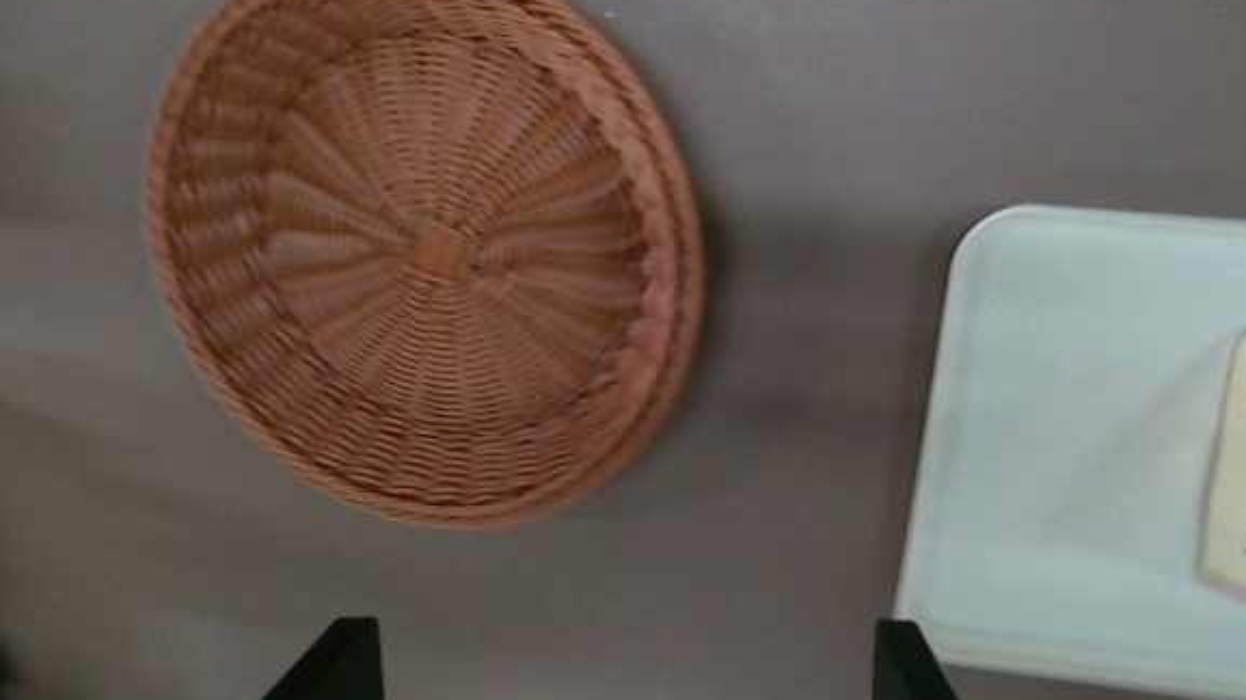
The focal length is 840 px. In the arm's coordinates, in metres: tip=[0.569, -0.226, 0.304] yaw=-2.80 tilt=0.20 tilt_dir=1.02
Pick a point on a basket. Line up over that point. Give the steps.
Basket: pixel (424, 232)
Spot straight below the gripper: (759, 297)
Error right in the image ≈ -0.181 m
Error up in the image ≈ 0.035 m
Image right, in the arm's axes = (cos(yaw), sin(yaw)) = (cos(-2.80), sin(-2.80)) = (-0.942, -0.335)
Image up, in the arm's axes = (-sin(yaw), cos(yaw)) = (0.335, -0.942)
Move = error right × image right + error up × image up = -0.181 × (-0.942, -0.335) + 0.035 × (0.335, -0.942) = (0.182, 0.028) m
Target = tip + move = (0.569, -0.226) + (0.182, 0.028) = (0.751, -0.198) m
Distance to move = √(0.182² + 0.028²) = 0.184 m
Lined up already (within 0.02 m)? 0.184 ≥ 0.02, so no
